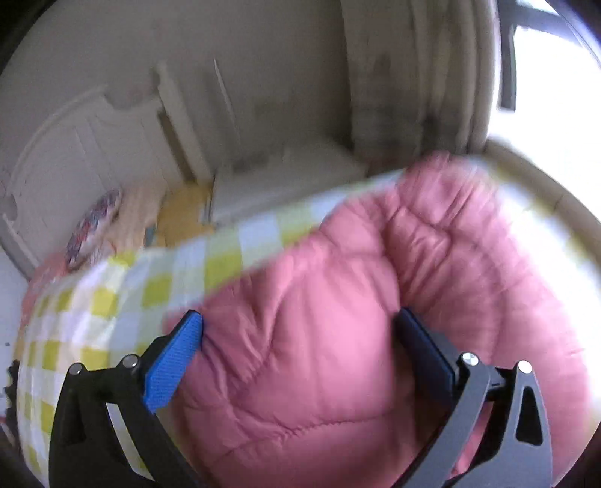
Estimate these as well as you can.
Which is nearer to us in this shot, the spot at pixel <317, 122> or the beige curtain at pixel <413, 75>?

That's the beige curtain at pixel <413, 75>.

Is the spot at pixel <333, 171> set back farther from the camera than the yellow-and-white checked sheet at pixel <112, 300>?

yes

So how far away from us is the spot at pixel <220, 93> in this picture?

65.7 cm.

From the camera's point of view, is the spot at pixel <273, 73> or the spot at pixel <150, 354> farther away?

I'd go with the spot at pixel <273, 73>.

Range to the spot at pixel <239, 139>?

The depth is 79.1 cm.

